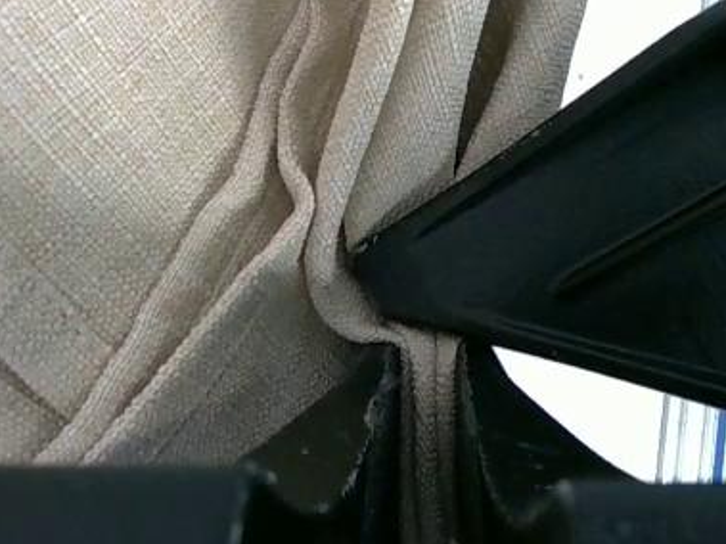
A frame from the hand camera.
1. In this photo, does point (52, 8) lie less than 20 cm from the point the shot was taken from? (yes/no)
Yes.
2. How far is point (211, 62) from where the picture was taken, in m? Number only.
0.126
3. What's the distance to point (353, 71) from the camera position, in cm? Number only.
12.6
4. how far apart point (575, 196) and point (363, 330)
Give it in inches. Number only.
1.8
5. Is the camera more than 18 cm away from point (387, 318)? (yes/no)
No.
